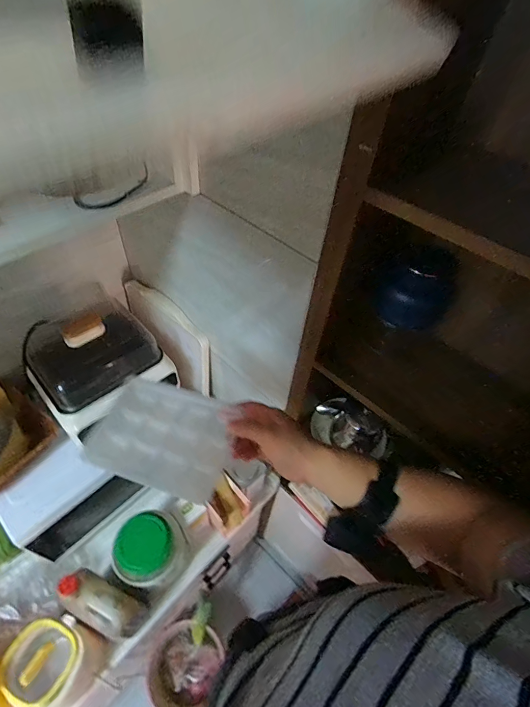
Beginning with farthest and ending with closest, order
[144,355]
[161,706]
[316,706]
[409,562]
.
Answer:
1. [161,706]
2. [144,355]
3. [409,562]
4. [316,706]

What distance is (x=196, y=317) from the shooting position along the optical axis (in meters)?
0.87

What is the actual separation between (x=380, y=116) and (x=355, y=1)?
0.285 ft

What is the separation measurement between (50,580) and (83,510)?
0.542ft

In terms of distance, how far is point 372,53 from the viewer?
309mm

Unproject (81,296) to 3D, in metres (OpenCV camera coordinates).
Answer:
(-0.478, -0.150, 0.938)

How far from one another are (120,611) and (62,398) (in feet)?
1.52

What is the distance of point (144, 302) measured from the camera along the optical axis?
96.3 cm

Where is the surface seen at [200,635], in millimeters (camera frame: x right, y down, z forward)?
(-246, 1074, 1368)

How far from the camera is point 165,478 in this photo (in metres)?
0.44

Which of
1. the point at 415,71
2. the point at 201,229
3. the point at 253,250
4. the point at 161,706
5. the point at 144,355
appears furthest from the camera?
the point at 161,706

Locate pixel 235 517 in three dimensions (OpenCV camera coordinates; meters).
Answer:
(-0.077, 0.425, 0.931)

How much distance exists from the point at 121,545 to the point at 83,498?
0.16 m

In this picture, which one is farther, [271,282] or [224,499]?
[224,499]

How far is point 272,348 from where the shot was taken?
71.5 centimetres

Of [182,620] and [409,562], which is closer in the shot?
[409,562]

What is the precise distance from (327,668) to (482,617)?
4.27 inches

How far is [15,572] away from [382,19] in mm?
1150

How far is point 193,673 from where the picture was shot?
52.51 inches

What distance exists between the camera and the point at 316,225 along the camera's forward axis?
0.46 meters

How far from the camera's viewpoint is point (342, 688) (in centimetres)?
22.8

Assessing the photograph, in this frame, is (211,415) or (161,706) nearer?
(211,415)

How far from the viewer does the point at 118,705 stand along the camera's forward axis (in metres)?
1.39
